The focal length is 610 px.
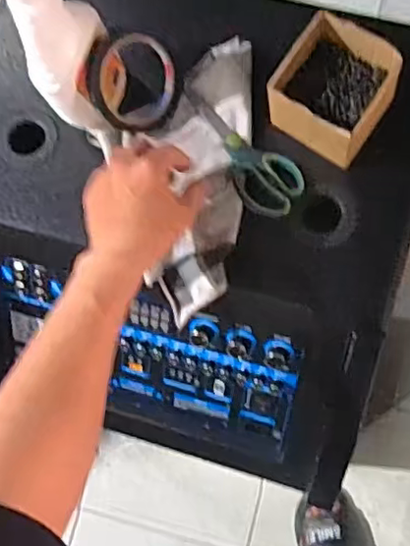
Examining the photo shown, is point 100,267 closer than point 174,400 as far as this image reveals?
Yes

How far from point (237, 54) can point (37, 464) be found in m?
0.447

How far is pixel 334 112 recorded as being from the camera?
0.599 meters

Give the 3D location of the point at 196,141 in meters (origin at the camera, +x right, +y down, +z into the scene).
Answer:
(-0.007, -0.132, 0.640)

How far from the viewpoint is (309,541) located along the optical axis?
4.169ft

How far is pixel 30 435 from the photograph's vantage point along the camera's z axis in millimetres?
427

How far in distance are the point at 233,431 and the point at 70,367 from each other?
0.324 meters

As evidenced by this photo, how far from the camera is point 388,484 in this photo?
131.0 centimetres

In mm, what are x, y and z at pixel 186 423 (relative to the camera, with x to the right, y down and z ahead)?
(-22, 190, 758)

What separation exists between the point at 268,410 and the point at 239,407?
3.7cm

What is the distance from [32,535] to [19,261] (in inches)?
16.54

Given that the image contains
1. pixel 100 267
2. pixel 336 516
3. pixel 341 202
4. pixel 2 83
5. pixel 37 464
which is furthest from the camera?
pixel 336 516

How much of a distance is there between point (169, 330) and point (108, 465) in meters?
0.815

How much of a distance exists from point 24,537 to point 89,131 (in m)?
0.432

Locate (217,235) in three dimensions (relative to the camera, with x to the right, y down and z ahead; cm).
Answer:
(1.4, -3.5, 60.6)

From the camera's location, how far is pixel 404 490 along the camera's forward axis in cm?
129.5

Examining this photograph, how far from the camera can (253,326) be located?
655 millimetres

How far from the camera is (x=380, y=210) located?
1.952 feet

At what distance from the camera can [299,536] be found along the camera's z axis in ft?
4.252

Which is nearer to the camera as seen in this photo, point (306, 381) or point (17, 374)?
point (17, 374)

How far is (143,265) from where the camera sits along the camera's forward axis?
511 mm

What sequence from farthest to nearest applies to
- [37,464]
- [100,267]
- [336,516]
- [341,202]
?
[336,516]
[341,202]
[100,267]
[37,464]

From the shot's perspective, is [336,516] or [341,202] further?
[336,516]
